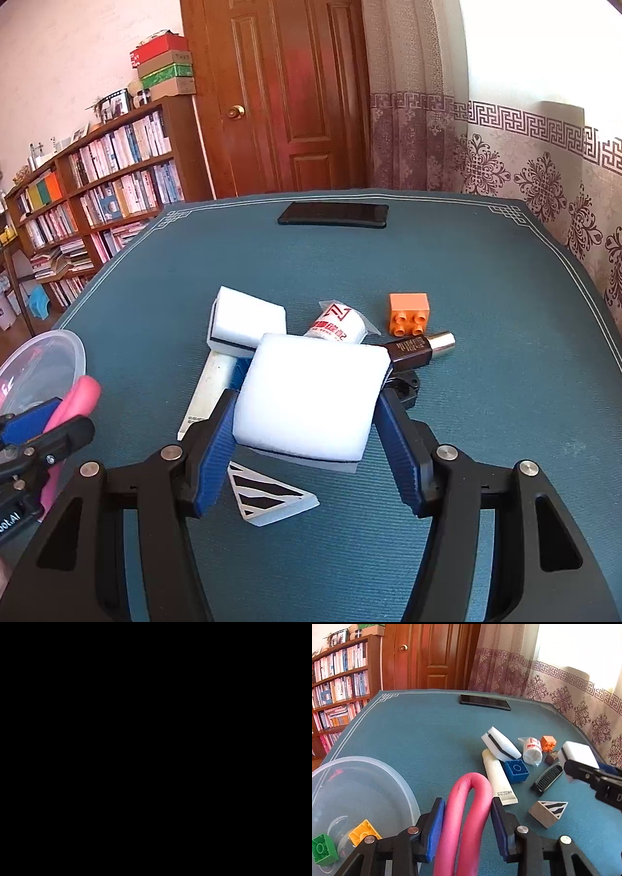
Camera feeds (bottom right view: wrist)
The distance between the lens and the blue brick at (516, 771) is 8.7in.
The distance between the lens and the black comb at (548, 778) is 8.9in.
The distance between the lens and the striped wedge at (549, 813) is 6.2in.
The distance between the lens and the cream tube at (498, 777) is 8.3in.
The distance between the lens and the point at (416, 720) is 13.5in.
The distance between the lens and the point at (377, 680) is 39.5in.
